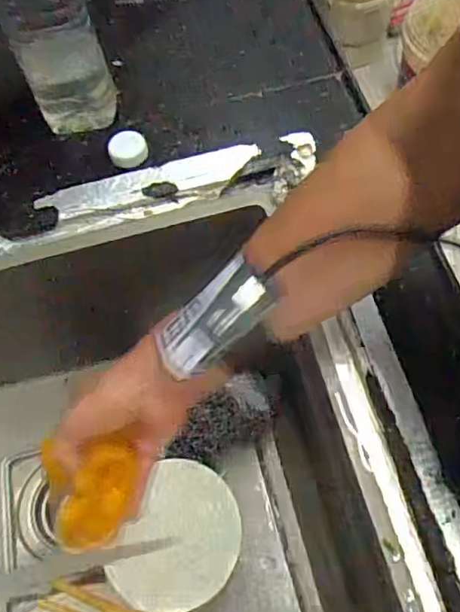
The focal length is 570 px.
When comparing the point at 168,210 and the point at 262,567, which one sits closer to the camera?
the point at 168,210

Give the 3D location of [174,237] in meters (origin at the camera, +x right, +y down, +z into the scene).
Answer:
(-0.046, -0.057, 0.466)

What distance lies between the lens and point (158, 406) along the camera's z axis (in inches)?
14.39

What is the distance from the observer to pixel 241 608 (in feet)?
1.669

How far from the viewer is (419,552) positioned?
340 millimetres

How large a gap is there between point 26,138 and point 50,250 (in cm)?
10.2

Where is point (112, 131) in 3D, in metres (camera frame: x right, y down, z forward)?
(-0.102, -0.152, 0.487)

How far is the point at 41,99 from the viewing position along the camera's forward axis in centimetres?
45.6

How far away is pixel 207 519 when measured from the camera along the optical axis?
49.0 cm

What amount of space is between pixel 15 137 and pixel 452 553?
44.3 centimetres

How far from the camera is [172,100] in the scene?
484 mm

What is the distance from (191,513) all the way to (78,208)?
27.2 centimetres

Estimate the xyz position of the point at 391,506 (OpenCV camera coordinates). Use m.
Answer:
(0.100, 0.123, 0.352)

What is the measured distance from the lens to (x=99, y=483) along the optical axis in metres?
0.387

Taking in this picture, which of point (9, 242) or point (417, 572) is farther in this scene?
point (9, 242)

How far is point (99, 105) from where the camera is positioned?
18.31 inches

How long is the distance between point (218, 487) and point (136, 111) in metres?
0.333

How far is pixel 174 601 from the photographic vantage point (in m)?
0.465

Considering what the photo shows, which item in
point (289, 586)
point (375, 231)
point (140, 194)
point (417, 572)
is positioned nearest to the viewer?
point (375, 231)

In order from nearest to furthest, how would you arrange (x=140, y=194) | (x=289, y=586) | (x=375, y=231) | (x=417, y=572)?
(x=375, y=231), (x=417, y=572), (x=140, y=194), (x=289, y=586)

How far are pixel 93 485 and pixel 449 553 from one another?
225 mm

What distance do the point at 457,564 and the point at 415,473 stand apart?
0.173 feet

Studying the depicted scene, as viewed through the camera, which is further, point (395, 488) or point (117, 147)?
point (117, 147)
